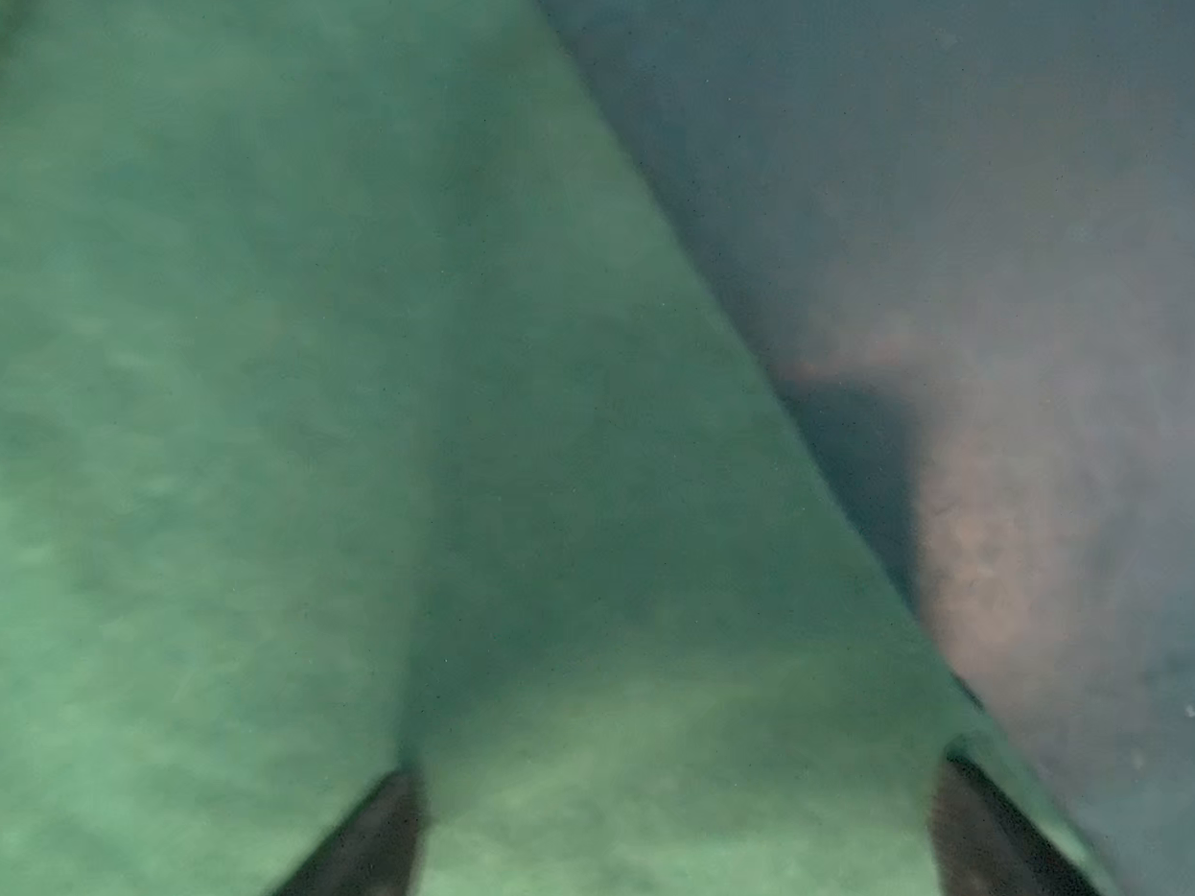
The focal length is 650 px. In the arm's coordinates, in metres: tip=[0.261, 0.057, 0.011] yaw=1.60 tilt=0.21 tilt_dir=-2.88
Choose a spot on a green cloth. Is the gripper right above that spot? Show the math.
Green cloth: pixel (300, 453)
Spot straight below the gripper: (653, 792)
Gap right in the image ≈ -0.046 m
Gap up in the image ≈ 0.050 m
Image right, in the arm's axes = (cos(yaw), sin(yaw)) = (cos(1.60), sin(1.60)) = (-0.029, 1.000)
Image up, in the arm's axes = (-sin(yaw), cos(yaw)) = (-1.000, -0.029)
Move = gap right × image right + gap up × image up = -0.046 × (-0.029, 1.000) + 0.050 × (-1.000, -0.029) = (-0.049, -0.047) m
Goal = tip + move = (0.261, 0.057) + (-0.049, -0.047) = (0.212, 0.010) m
Length of the move = √((-0.049)² + (-0.047)²) = 0.068 m
Lined up (within 0.02 m)? 0.068 ≥ 0.02, so no
